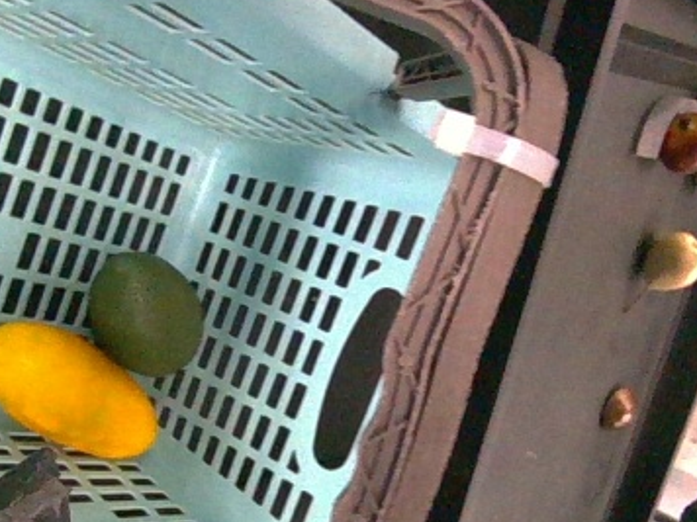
<question>Tell me which of the brown handle at (x=416, y=380) and the mango at (x=69, y=390) sits nearer to the lens.</question>
<answer>The brown handle.</answer>
<question>Give the depth of pixel (x=261, y=67) relative to the camera. I need it in centimetres.</question>
<answer>32.4cm.</answer>
<question>distance camera pixel (x=249, y=474)
I need it in centimetres.</question>
<answer>45.3cm.</answer>
<question>How far into the scene is pixel (x=372, y=491), counting from the camera? I need it in centimetres.</question>
<answer>21.1cm.</answer>
<question>Of pixel (x=649, y=253) and pixel (x=433, y=274), which lies nearer to the camera?</question>
<answer>Pixel (x=433, y=274).</answer>
<question>Say the depth of pixel (x=314, y=219). I need it in centimetres.</question>
<answer>46.2cm.</answer>
<question>How far does the brown handle at (x=416, y=380) sit from pixel (x=116, y=233)? I need it in centimetres.</question>
<answer>30.6cm.</answer>
